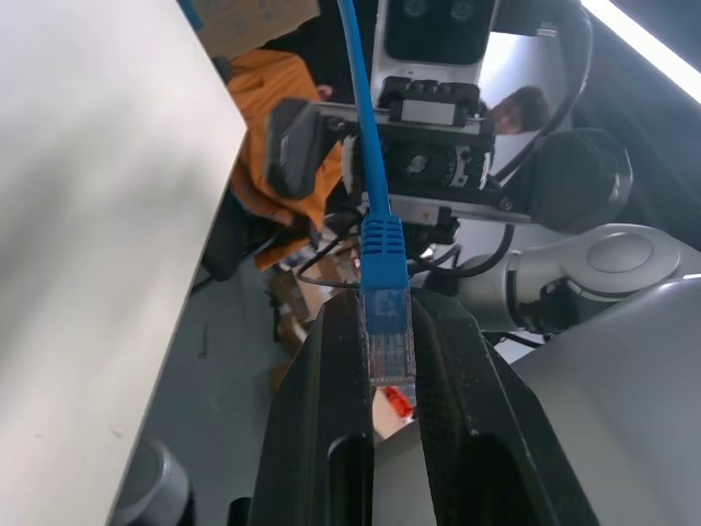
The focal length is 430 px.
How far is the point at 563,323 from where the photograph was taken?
312mm

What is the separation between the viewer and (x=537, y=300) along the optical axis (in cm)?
31.7

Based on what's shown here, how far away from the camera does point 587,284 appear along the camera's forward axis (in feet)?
0.97

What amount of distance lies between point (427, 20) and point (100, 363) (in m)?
0.22

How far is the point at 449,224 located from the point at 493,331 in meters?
0.19

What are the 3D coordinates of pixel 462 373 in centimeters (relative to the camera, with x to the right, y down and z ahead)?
(1.8, 1.7, 6.7)

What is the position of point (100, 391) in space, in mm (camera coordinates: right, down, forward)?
(-123, 62, 210)

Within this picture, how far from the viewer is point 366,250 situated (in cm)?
10.3

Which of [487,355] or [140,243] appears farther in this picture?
[140,243]

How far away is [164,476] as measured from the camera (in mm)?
343

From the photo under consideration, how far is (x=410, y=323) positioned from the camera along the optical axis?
8.8 centimetres

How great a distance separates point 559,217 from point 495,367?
109 mm

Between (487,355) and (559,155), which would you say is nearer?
(487,355)

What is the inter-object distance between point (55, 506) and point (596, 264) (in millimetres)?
333

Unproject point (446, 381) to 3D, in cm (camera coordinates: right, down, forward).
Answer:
(1.5, 1.8, 6.7)

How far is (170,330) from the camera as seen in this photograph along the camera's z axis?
27.8 cm

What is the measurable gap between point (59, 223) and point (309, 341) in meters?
0.21

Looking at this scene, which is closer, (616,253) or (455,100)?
(455,100)

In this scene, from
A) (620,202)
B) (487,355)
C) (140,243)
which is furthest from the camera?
(140,243)

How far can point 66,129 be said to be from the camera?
26.3cm

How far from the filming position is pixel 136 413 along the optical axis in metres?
0.23

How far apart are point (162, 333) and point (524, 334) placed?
0.860 feet

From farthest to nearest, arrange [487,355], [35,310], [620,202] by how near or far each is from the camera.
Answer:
1. [35,310]
2. [620,202]
3. [487,355]
